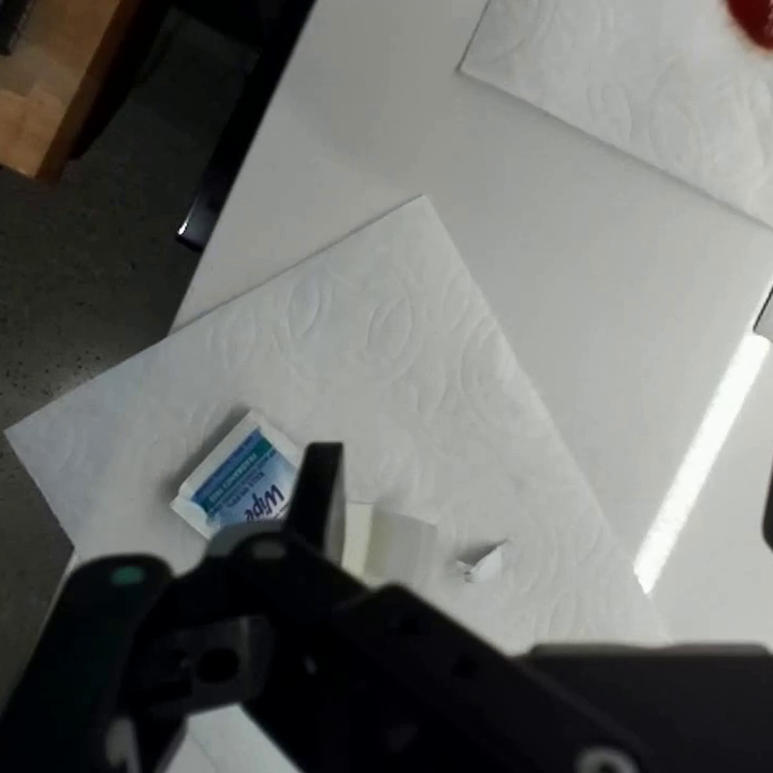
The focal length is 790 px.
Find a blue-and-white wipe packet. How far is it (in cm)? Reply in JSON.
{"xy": [235, 490], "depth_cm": 29.4}
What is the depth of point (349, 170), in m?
0.292
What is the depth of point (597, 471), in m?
0.310
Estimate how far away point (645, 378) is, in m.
0.308
